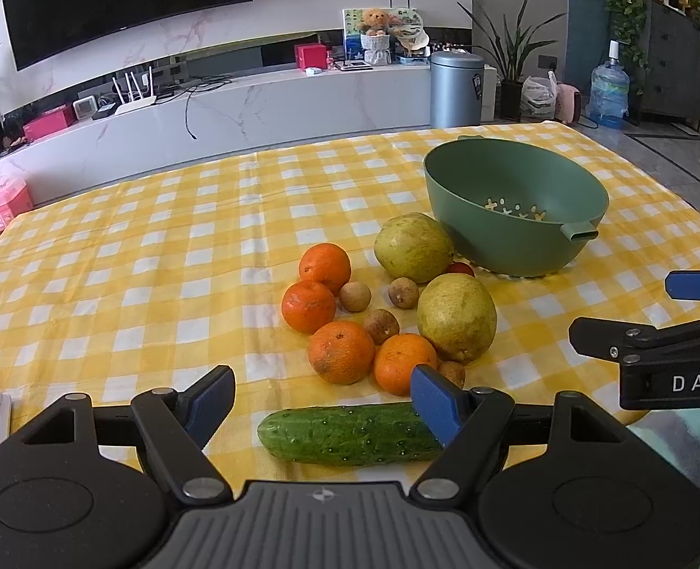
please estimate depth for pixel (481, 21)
1845 mm
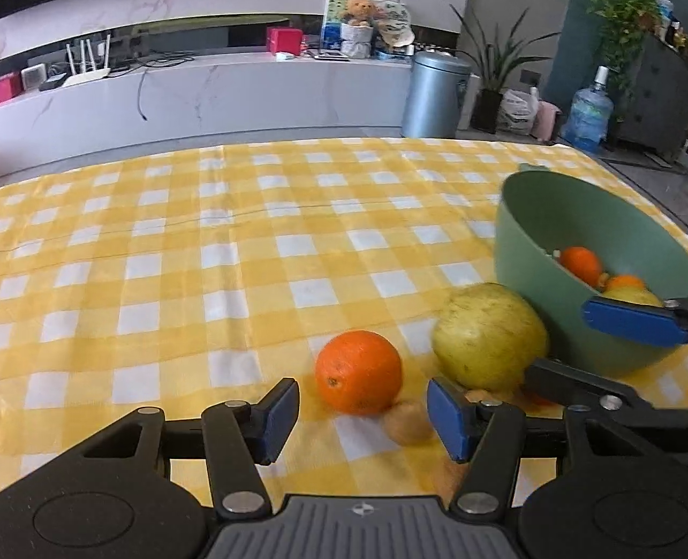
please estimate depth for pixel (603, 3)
1694 mm
